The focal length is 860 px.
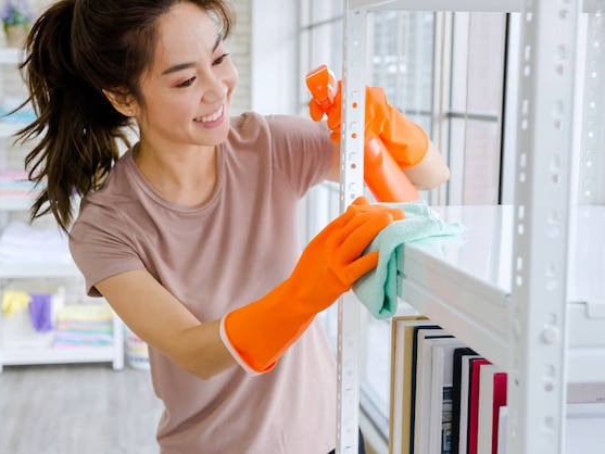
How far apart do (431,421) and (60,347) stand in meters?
3.73

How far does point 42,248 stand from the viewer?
438 cm

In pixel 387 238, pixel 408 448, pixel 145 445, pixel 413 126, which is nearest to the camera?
pixel 387 238

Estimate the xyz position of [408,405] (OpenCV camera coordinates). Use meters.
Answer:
(0.12, 0.20, 0.98)

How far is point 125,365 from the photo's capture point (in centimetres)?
455

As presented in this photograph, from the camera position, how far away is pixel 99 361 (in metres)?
4.48

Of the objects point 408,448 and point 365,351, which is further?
point 365,351

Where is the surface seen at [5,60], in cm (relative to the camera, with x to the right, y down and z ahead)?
(-146, -82, 424)

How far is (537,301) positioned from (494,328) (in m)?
0.08

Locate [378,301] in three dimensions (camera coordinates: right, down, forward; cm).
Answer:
(7, 7, 82)

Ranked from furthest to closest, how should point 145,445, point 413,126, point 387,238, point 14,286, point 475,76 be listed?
1. point 14,286
2. point 145,445
3. point 475,76
4. point 413,126
5. point 387,238

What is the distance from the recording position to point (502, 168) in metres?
1.98

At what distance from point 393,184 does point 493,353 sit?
2.29 ft

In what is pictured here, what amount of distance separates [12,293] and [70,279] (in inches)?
22.0

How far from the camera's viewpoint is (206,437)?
1.57 metres

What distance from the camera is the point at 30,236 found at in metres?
4.47

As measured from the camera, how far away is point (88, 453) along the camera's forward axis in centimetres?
342

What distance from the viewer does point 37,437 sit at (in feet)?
11.6

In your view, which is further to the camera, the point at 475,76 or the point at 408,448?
the point at 475,76

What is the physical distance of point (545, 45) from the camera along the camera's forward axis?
1.74ft

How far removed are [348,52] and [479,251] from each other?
374 mm

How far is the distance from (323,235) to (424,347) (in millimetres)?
164

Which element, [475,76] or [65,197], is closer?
[65,197]
